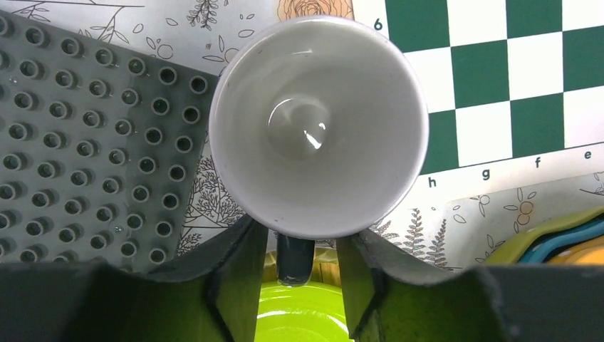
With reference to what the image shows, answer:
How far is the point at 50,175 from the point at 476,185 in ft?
0.81

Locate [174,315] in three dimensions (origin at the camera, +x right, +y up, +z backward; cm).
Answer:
(-2.2, -2.4, -5.2)

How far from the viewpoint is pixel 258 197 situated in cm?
9.9

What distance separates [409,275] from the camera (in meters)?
0.07

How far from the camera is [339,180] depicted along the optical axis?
0.382ft

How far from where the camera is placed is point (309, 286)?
0.16 metres

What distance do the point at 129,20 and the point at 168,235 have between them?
11.7cm

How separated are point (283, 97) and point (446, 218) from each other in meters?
0.14

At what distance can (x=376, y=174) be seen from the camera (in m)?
0.11

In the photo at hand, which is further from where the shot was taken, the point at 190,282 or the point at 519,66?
the point at 519,66

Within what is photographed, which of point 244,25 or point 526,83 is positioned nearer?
point 244,25

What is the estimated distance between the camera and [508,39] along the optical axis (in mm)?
185

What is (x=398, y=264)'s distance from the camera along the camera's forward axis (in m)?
0.08

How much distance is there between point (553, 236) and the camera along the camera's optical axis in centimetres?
17.3

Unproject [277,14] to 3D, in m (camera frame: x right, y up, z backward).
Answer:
(-0.015, 0.089, -0.169)

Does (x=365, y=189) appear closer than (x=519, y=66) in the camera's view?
Yes

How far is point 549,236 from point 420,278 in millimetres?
165
